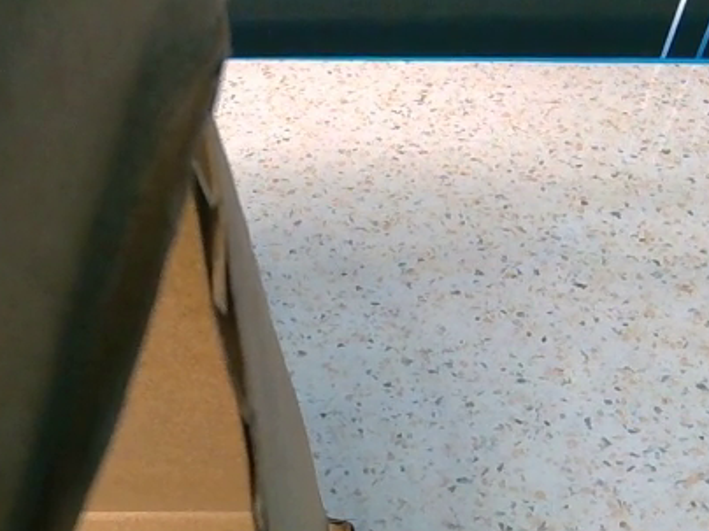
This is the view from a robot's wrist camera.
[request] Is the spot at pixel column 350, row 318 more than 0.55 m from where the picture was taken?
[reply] No
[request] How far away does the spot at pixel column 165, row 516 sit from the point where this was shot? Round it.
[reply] 0.20 m
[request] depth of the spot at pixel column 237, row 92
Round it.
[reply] 0.39 m
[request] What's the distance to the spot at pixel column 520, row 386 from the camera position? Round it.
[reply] 0.26 m
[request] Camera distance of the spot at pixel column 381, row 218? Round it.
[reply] 0.32 m
